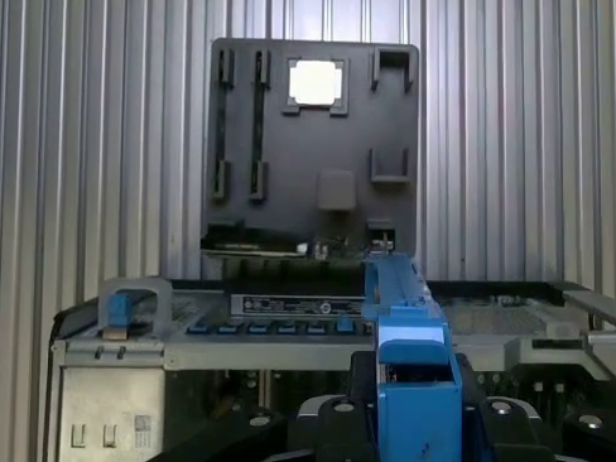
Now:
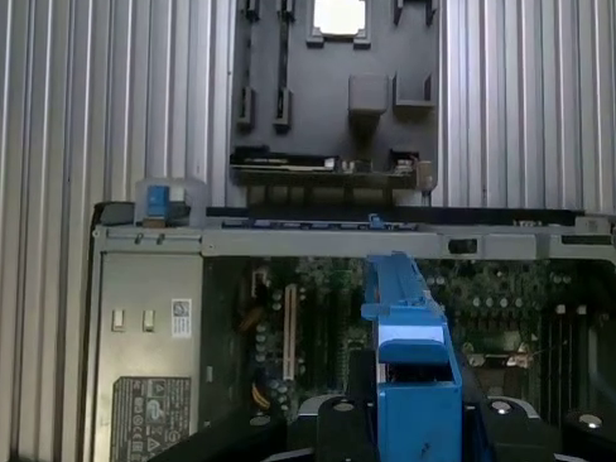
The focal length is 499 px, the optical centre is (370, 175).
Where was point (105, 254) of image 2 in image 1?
[64, 368]
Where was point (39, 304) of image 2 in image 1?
[12, 379]
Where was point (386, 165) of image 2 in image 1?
[362, 242]
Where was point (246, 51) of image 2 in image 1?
[220, 122]
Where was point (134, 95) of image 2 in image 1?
[107, 165]
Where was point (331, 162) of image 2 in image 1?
[304, 246]
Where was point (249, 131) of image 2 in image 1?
[223, 204]
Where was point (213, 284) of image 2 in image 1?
[179, 389]
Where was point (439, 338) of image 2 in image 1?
on the gripper
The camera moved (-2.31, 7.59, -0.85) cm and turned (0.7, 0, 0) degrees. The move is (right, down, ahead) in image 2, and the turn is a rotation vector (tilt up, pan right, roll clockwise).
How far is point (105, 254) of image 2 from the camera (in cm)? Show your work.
In image 1: (64, 368)
Lens distortion: small
Without the rotation = (64, 368) rotated by (-0.7, 0, 0) degrees = (63, 375)
Parallax in y = 375 − 254 = 121 px
Pixels from centre = 375 − 175 = 200 px
Depth = (focal length × move down − pixels from centre × move ahead) / parallax = (499 × 7.59 − 200 × (-0.85)) / 121 = (3787.41 − (-170)) / 121 = 3957.41 / 121 = 32.7 cm
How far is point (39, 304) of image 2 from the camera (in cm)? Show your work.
In image 1: (12, 379)
Lens distortion: small
Without the rotation = (12, 379) rotated by (-0.7, 0, 0) degrees = (10, 386)
Parallax in y = 386 − 304 = 82 px
Pixels from centre = 386 − 175 = 211 px
Depth = (focal length × move down − pixels from centre × move ahead) / parallax = (499 × 7.59 − 211 × (-0.85)) / 82 = (3787.41 − (-179.35)) / 82 = 3966.76 / 82 = 48.4 cm
